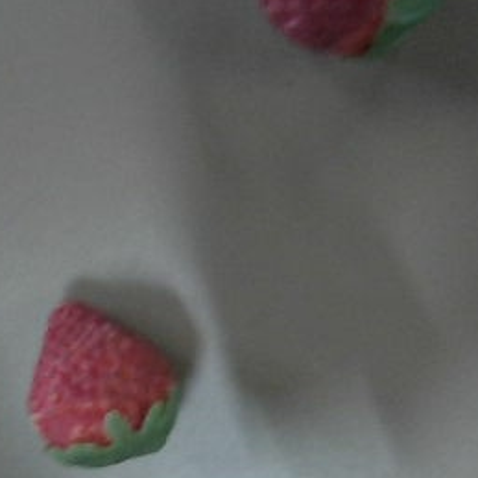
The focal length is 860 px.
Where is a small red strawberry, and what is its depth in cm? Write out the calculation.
Location: (104, 397)
Edges: (36, 372), (176, 411)
Size in pixels = √((176 − 36)² + (411 − 372)²) = 145 px
Real size ≈ 3.0 cm
Depth = focal length × real size ÷ size in pixels = 860 × 3.0 ÷ 145 = 17.8 cm
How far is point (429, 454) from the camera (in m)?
0.190
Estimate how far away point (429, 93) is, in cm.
16.9
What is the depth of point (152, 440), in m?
0.178
